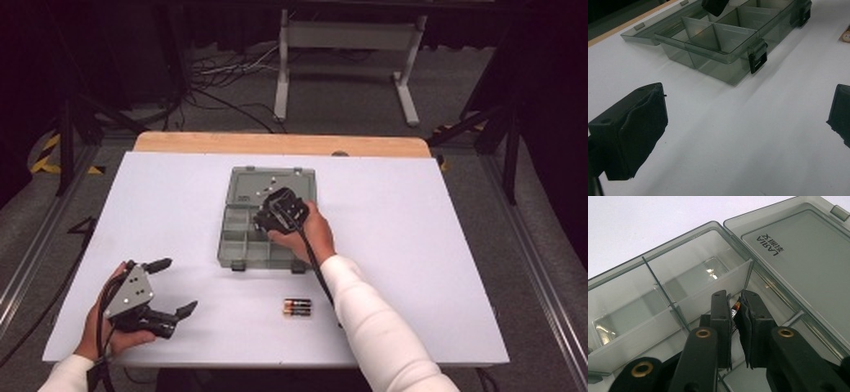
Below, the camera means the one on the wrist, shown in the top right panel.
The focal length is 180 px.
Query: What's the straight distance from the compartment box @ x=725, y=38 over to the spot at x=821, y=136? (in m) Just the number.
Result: 0.153
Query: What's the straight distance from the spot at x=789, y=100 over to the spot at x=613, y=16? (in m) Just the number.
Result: 1.795
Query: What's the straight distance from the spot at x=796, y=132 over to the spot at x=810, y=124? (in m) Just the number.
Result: 0.015
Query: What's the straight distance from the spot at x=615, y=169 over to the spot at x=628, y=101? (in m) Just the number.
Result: 0.027
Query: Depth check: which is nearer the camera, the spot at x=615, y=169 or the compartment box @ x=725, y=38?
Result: spot at x=615, y=169
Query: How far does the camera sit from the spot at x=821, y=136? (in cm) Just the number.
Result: 13.3
